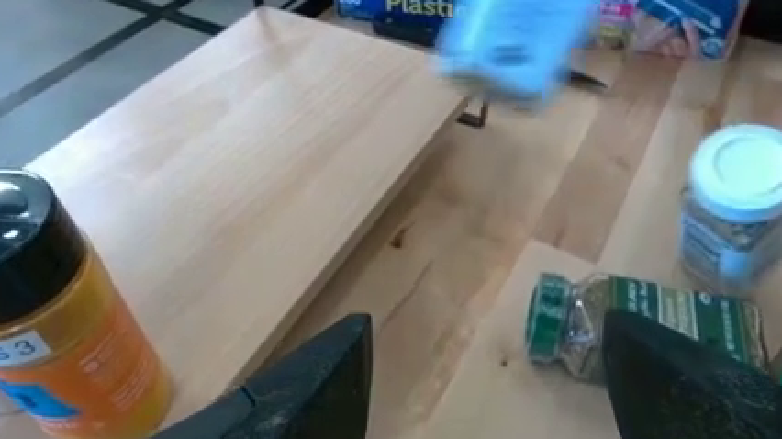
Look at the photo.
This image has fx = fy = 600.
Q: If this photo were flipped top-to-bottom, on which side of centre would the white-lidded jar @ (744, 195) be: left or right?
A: right
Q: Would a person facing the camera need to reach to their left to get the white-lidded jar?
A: yes
